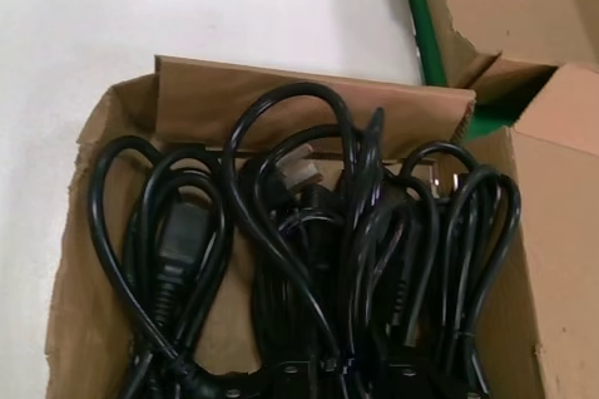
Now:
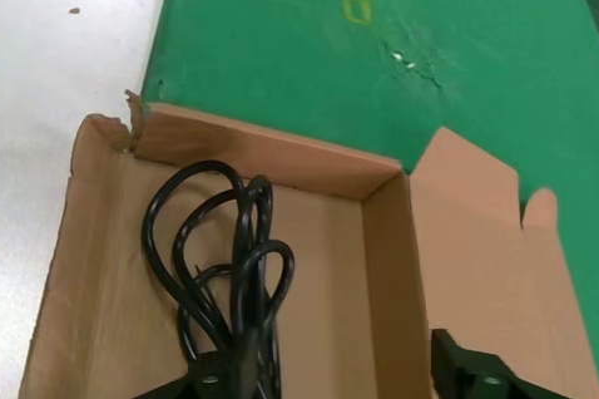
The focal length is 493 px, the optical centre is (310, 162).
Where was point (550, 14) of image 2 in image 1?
out of view
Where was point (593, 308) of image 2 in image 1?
out of view
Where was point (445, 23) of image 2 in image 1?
out of view
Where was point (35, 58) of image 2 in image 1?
out of view
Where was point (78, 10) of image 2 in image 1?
out of view
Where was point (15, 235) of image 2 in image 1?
out of view
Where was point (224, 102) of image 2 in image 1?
out of view
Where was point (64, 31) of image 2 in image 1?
out of view
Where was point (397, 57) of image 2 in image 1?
out of view
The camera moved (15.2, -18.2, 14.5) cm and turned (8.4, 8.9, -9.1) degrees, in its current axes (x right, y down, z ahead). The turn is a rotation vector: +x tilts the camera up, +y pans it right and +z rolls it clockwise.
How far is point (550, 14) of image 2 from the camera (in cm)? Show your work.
Same point in image 1: out of view, so can't triangulate
Estimated depth: about 67.9 cm
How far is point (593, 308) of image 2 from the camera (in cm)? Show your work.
Same point in image 1: out of view, so can't triangulate
Estimated depth: about 45.4 cm
